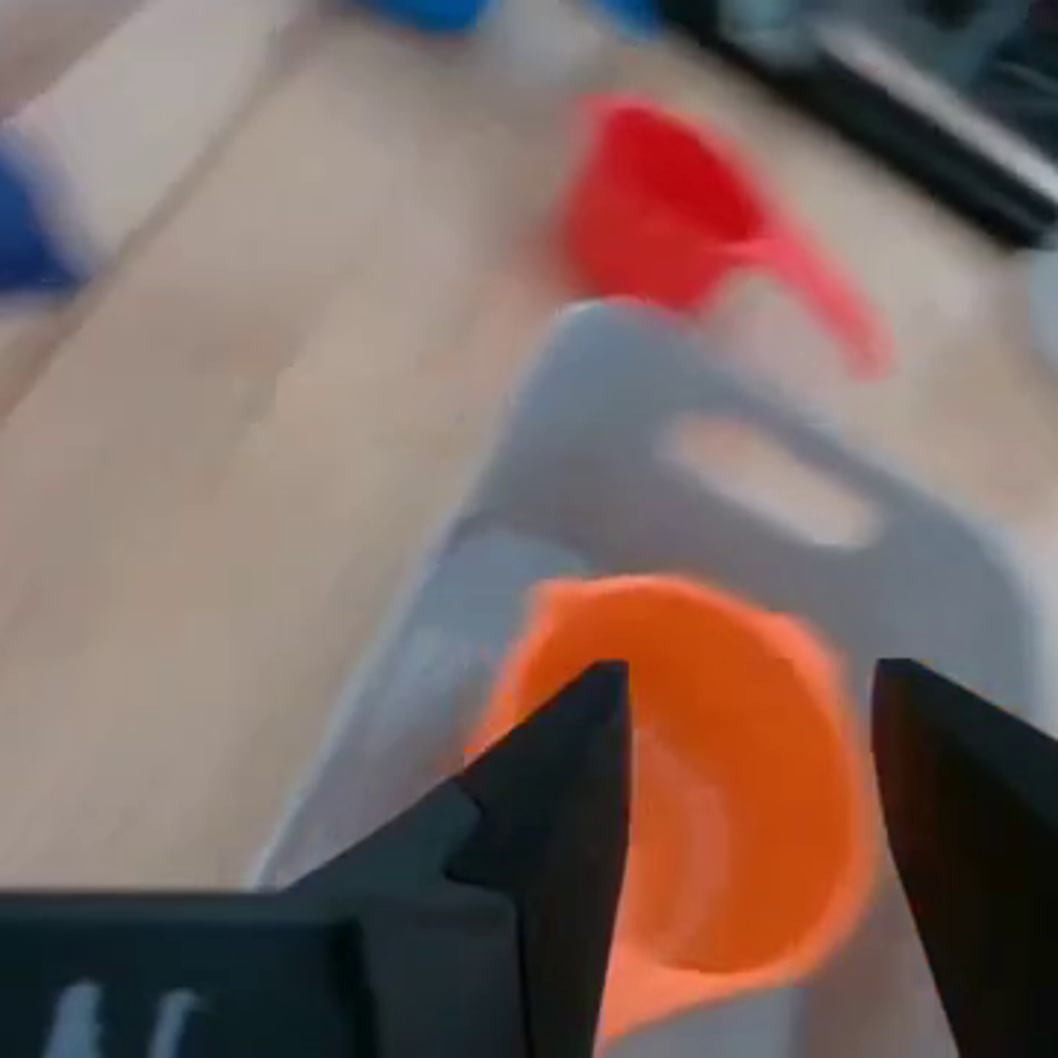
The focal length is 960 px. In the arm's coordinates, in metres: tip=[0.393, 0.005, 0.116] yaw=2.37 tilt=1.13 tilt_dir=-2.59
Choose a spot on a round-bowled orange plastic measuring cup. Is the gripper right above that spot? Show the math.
Round-bowled orange plastic measuring cup: at (747, 833)
Where the gripper would land: (423, 975)
Gap right in the picture ≈ 0.064 m
Gap up in the picture ≈ 0.034 m
Picture right, in the arm's axes = (cos(yaw), sin(yaw)) = (cos(2.37), sin(2.37)) = (-0.717, 0.697)
Picture up, in the arm's axes = (-sin(yaw), cos(yaw)) = (-0.697, -0.717)
Move = gap right × picture right + gap up × picture up = 0.064 × (-0.717, 0.697) + 0.034 × (-0.697, -0.717) = (-0.070, 0.020) m
New position = tip + move = (0.393, 0.005) + (-0.070, 0.020) = (0.323, 0.025) m
Length of the move = √((-0.070)² + 0.020²) = 0.073 m
Lined up (within 0.02 m)? 0.073 ≥ 0.02, so no
